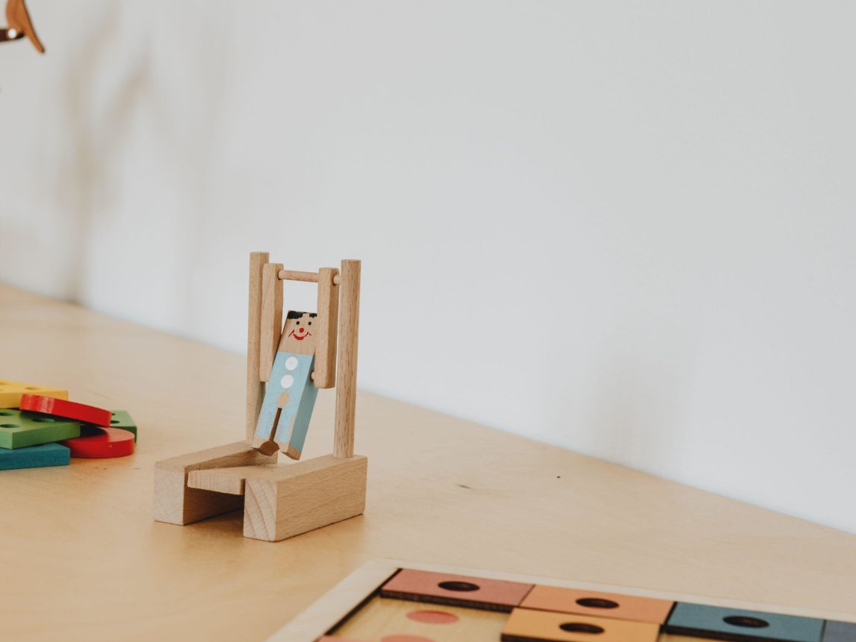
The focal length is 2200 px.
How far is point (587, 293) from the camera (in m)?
1.38
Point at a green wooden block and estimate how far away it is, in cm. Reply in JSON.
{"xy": [7, 428], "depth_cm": 127.5}
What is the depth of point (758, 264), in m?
1.25
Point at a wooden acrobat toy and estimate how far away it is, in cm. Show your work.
Location: (282, 417)
Endpoints: (243, 532), (343, 261)
Apparent size = √((343 - 243)² + (532 - 261)²) = 289 px
Actual size ≈ 15.2 cm
Distance = focal length × actual size / apparent size = 2200 × 15.2 / 289 = 115.7 cm
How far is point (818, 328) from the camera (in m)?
1.22
